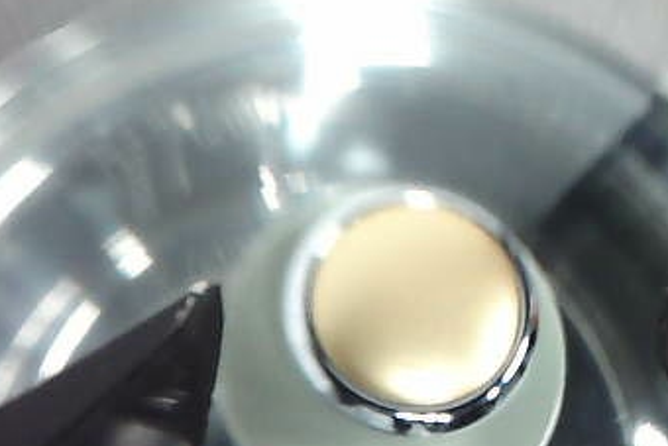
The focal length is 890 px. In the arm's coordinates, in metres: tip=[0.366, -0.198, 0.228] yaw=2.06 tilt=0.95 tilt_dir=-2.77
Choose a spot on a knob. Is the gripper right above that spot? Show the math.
Knob: pixel (415, 317)
Spot straight below the gripper: (421, 368)
Error right in the picture ≈ -0.001 m
Error up in the picture ≈ 0.009 m
Picture right, in the arm's axes = (cos(yaw), sin(yaw)) = (cos(2.06), sin(2.06)) = (-0.470, 0.883)
Picture up, in the arm's axes = (-sin(yaw), cos(yaw)) = (-0.883, -0.470)
Move = error right · picture right + error up · picture up = -0.001 · (-0.470, 0.883) + 0.009 · (-0.883, -0.470) = (-0.007, -0.005) m
Target = tip + move = (0.366, -0.198) + (-0.007, -0.005) = (0.359, -0.203) m
Length of the move = √((-0.007)² + (-0.005)²) = 0.009 m
Lined up (within 0.02 m)? 0.009 < 0.02, so yes
